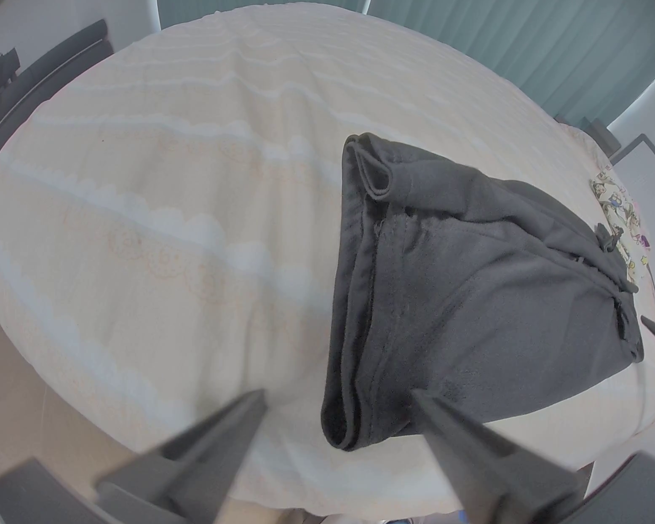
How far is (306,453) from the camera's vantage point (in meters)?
0.069

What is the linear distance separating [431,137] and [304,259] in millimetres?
185

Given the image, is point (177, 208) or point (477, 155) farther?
point (477, 155)

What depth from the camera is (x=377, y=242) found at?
0.382 feet

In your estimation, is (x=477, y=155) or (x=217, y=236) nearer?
(x=217, y=236)

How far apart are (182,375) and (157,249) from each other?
63mm

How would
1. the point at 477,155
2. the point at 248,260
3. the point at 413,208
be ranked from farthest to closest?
the point at 477,155, the point at 413,208, the point at 248,260

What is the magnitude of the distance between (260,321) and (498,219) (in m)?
0.179

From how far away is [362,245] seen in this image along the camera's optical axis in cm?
11.0

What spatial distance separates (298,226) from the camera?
0.114 meters

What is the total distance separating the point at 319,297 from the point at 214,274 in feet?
0.163

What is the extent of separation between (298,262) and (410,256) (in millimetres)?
63

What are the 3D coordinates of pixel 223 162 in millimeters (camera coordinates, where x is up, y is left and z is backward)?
(63, 65, -125)

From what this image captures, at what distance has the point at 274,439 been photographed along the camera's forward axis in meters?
0.070

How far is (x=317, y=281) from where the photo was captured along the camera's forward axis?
103 millimetres

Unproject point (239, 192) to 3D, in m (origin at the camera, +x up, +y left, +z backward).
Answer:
(0.040, 0.049, -0.117)

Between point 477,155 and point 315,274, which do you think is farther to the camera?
point 477,155

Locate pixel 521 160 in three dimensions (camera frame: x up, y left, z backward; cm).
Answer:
(15.3, -27.1, -23.1)

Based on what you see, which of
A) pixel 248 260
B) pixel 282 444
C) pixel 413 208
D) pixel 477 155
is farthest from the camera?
pixel 477 155

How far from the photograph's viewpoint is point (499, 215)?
138 mm

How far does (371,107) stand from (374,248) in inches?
6.53

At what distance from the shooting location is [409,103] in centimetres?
21.5

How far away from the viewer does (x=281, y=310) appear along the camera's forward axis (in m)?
0.094
